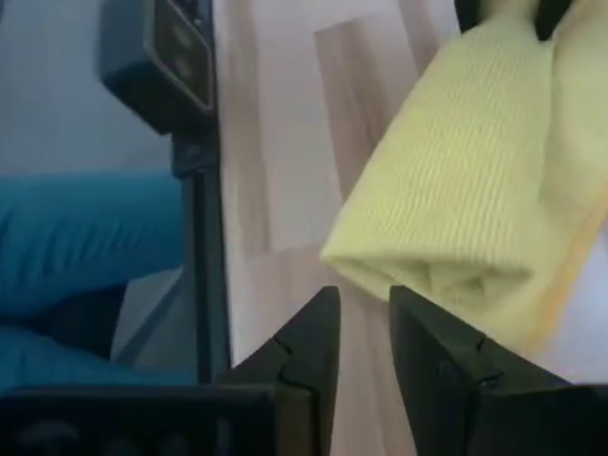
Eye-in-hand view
### In terms of distance from the camera, does the point at (350, 316) exceed the point at (52, 101)? True or false?
False

### In terms of distance from the camera, does the point at (279, 223) exceed the point at (538, 342)? True or false?
True

### In terms of distance from the camera, does the point at (15, 136) exceed the point at (305, 298)? True or false?
True

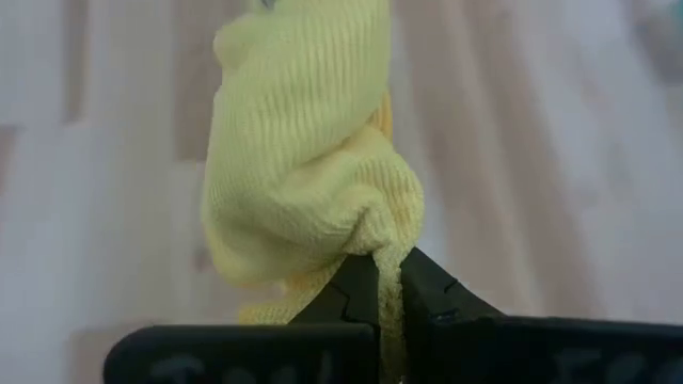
### In terms of distance from the camera, does the point at (81, 41) exceed the point at (125, 240)? True or false?
True

### In terms of distance from the camera, does the point at (44, 77) exceed the point at (544, 164)? True or false?
False

### In terms of distance from the camera, does the point at (647, 299) exceed the point at (473, 298)? True or false?
True

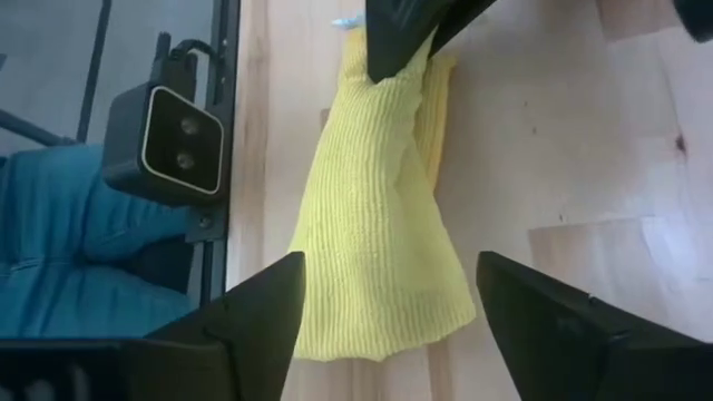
### In terms of distance from the camera, does the point at (644, 19) exceed the point at (52, 66)? True or false?
False

### In terms of distance from the camera, does the point at (45, 71) exceed the point at (504, 191)? True or false?
True

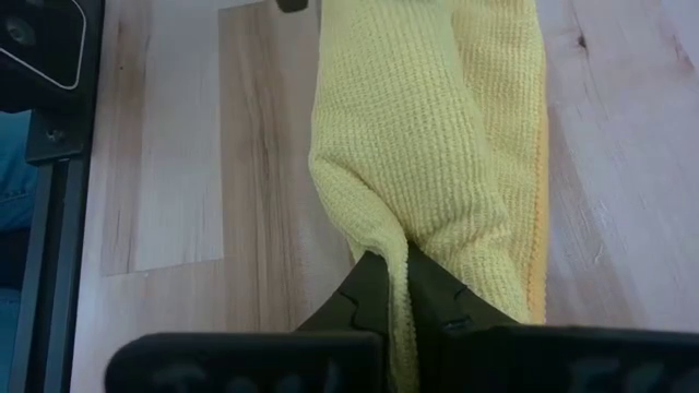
### In terms of distance from the camera, does the point at (239, 51) exceed the point at (442, 229)? True or false?
True

### In terms of distance from the camera, does the point at (618, 130) exceed the point at (395, 271)? True or false?
True

